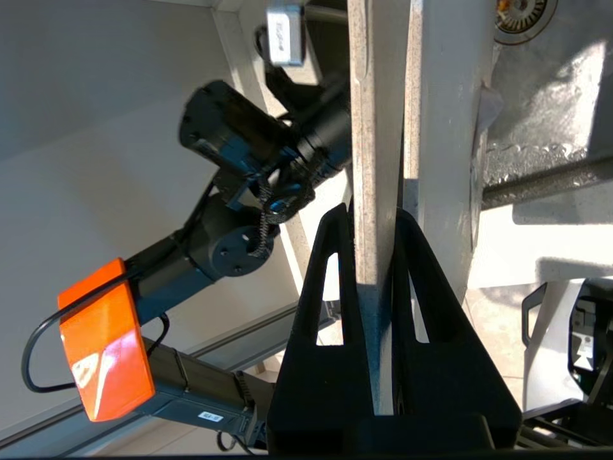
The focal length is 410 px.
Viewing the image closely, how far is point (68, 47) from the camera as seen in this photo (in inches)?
30.49

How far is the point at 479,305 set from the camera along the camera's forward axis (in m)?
1.692

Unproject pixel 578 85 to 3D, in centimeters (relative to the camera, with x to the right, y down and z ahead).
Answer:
(39.9, -21.1, 57.6)

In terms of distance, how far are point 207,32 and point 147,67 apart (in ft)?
0.611

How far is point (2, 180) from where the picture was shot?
2.226ft

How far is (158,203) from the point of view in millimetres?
804

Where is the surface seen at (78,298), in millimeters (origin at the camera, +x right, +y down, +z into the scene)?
(-213, 64, 393)

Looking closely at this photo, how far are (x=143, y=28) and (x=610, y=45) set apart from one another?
2.771ft

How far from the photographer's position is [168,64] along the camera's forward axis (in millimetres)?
879

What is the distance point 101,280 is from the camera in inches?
15.72

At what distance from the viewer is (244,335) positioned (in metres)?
0.820

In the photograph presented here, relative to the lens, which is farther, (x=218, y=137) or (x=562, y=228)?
(x=562, y=228)

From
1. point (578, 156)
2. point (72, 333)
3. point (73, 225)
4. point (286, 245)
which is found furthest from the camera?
point (286, 245)

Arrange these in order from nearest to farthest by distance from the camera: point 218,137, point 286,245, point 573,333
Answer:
point 218,137 → point 286,245 → point 573,333

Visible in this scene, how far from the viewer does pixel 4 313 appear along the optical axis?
65.2 cm

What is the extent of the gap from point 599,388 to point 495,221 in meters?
0.795

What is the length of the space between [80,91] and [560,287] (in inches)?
51.84

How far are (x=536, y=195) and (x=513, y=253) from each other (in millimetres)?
76

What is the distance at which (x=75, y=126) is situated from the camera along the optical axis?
75.4 centimetres

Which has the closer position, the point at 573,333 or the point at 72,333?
the point at 72,333

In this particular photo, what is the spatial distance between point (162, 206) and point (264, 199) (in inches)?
19.94

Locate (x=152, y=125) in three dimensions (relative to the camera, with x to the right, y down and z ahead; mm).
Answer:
(-307, -208, 830)

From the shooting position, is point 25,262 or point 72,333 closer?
point 72,333
